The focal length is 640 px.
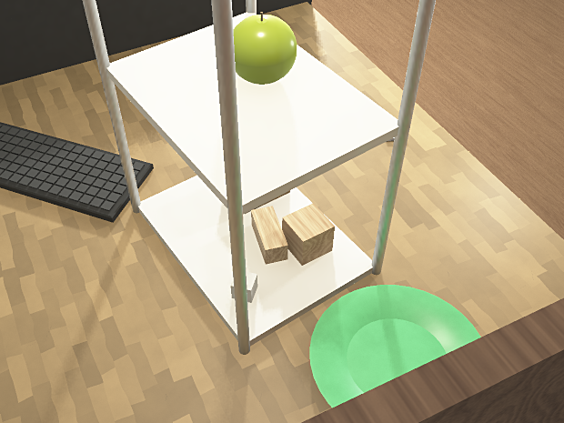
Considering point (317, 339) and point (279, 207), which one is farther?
point (279, 207)

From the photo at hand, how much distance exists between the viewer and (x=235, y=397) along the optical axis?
76.9 centimetres

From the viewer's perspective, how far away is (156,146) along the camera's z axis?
1082mm

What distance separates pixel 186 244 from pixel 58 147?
31.5cm

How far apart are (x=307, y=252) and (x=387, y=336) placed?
6.08 inches

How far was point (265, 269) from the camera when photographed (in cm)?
88.6

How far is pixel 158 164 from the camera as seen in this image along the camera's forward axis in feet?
3.451

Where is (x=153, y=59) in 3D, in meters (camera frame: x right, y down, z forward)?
(-0.162, -0.192, 0.796)

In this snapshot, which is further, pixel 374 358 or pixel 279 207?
pixel 279 207

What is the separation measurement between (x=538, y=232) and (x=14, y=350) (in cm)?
75.6

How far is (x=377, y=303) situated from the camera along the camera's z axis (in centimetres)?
85.3

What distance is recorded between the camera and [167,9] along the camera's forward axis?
126.5 cm

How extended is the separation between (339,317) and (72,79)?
0.728 metres

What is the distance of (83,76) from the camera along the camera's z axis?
4.005 ft

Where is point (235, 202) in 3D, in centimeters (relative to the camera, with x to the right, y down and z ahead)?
(-4.5, -0.9, 60.4)

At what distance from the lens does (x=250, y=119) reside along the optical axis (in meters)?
0.715

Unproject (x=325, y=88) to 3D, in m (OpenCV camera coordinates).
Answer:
(0.051, -0.145, 0.755)

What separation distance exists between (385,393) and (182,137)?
0.486m

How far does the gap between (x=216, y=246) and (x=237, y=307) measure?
0.644 ft

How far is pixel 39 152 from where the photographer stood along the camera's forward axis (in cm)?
104.9
